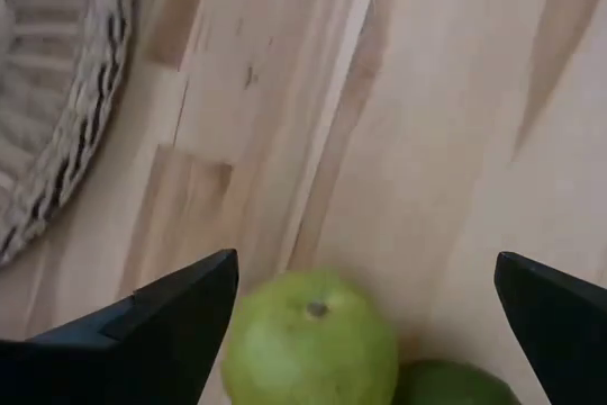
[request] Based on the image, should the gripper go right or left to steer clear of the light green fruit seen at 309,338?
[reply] right
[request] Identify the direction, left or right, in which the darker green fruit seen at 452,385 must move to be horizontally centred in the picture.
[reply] left
